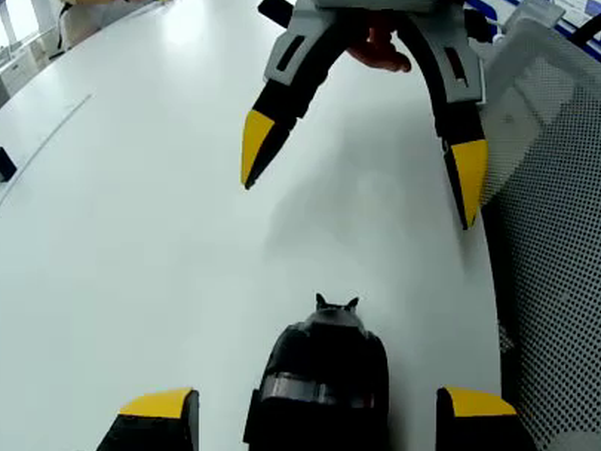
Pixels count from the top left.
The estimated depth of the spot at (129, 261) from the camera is 21.9 centimetres.
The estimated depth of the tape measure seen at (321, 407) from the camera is 7.2 centimetres.
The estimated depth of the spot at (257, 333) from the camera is 18.3 centimetres.
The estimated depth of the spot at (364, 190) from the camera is 25.1 centimetres.
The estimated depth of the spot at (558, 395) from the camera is 12.4 centimetres.
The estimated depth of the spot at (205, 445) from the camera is 14.0 centimetres.
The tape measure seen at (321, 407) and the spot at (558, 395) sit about 17.2 centimetres from each other.
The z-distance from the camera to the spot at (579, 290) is 14.3 centimetres.
